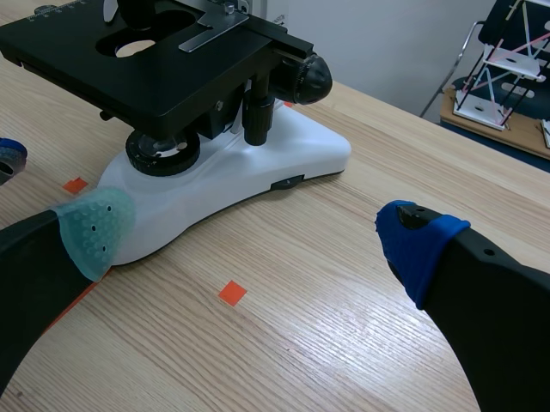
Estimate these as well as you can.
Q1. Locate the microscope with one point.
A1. (258, 172)

